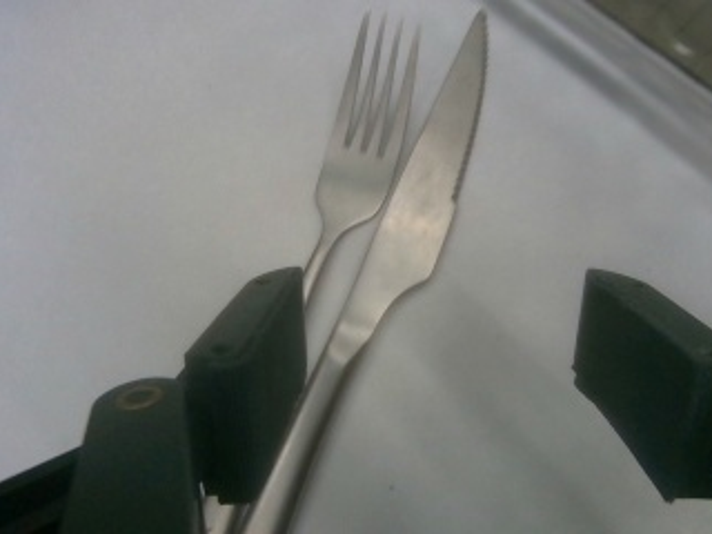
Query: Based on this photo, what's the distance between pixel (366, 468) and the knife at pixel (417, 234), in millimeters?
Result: around 71 mm
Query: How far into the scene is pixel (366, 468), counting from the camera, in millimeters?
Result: around 139 mm
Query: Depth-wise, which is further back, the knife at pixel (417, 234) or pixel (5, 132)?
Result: pixel (5, 132)
